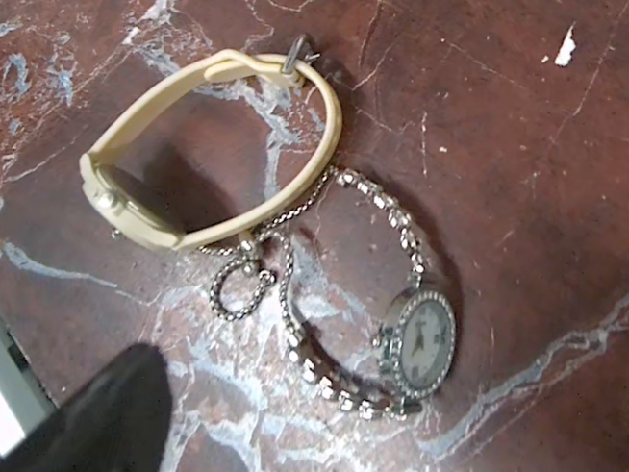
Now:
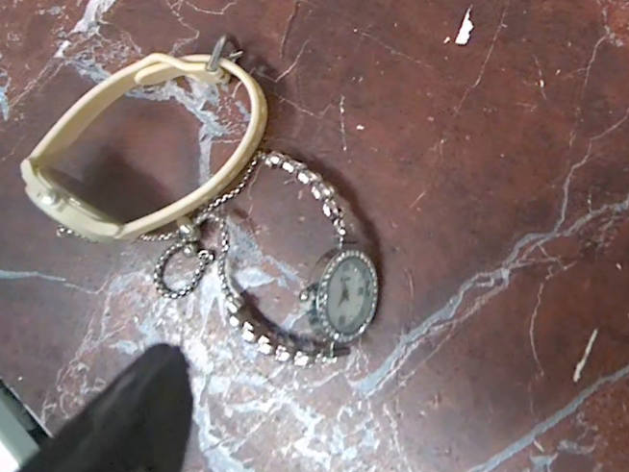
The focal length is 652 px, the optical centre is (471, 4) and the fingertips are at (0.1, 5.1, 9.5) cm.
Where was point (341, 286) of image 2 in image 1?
[416, 332]
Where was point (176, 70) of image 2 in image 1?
[248, 69]
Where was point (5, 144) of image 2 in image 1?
[66, 132]
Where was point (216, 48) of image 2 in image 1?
[293, 49]
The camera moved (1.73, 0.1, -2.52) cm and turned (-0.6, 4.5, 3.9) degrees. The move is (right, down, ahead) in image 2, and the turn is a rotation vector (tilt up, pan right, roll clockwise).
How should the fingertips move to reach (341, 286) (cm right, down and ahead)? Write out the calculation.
In image 1: (416, 332)
Lens distortion: small
With the camera's turn undone = (416, 332) rotated by (0.6, -4.5, -3.9) degrees = (387, 331)
Disparity in x = 387 − 341 = 46 px
Pixels from centre = 387 − 471 = -84 px
Depth = (focal length × move right − pixels from centre × move ahead) / disparity = (652 × 1.73 − (-84) × (-2.52)) / 46 = (1127.96 − 211.68) / 46 = 916.28 / 46 = 19.9 cm
Right of the camera ≈ -4.0 cm
Down from the camera ≈ 8.1 cm
From the fingertips = (right, down, depth) − fingertips = (-4.0, 8.1, 19.9) − (0.1, 5.1, 9.5) = (-4.1, 3.0, 10.4) cm
Is that point where the fingertips would close? no
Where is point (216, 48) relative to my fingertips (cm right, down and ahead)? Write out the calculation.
In image 1: (293, 49)
Lens distortion: small
With the camera's turn undone = (293, 49) rotated by (0.6, -4.5, -3.9) degrees = (240, 57)
Disparity in x = 240 − 216 = 24 px
Pixels from centre = 240 − 471 = -231 px
Depth = (focal length × move right − pixels from centre × move ahead) / disparity = (652 × 1.73 − (-231) × (-2.52)) / 24 = (1127.96 − 582.12) / 24 = 545.84 / 24 = 22.7 cm
Right of the camera = (x − centre x) × depth / focal length = (216 − 471) × 22.7 / 652 = -8.9 cm
Down from the camera = (y − centre y) × depth / focal length = (48 − 4) × 22.7 / 652 = 1.5 cm
From the fingertips = (right, down, depth) − fingertips = (-8.9, 1.5, 22.7) − (0.1, 5.1, 9.5) = (-9.0, -3.6, 13.2) cm
Is that point where the fingertips would close? no
